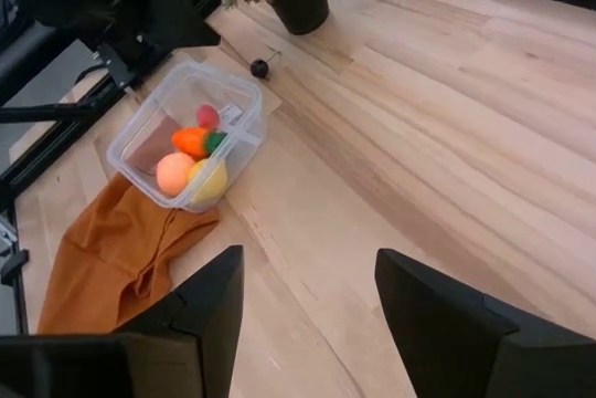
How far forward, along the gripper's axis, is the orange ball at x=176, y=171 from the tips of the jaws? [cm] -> The orange ball at x=176, y=171: 31.5 centimeters.
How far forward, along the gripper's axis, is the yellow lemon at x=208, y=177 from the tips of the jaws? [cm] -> The yellow lemon at x=208, y=177: 27.1 centimeters.
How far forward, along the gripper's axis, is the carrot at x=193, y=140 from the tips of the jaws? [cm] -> The carrot at x=193, y=140: 34.6 centimeters.
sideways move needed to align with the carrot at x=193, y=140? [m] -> Just about 0.106 meters left.
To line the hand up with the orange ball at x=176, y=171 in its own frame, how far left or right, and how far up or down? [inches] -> The sideways and vertical offset from the gripper's axis to the orange ball at x=176, y=171 is 4.8 inches left and 2.4 inches down.
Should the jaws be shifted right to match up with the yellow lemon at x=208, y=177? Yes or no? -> no
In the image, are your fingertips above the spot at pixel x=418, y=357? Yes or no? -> Yes.
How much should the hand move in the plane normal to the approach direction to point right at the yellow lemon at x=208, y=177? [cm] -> It's 7.7 centimeters left and 5.4 centimeters down in the gripper's frame.
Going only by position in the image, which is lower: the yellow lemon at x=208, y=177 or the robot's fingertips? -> In the image, the robot's fingertips appear lower than the yellow lemon at x=208, y=177.
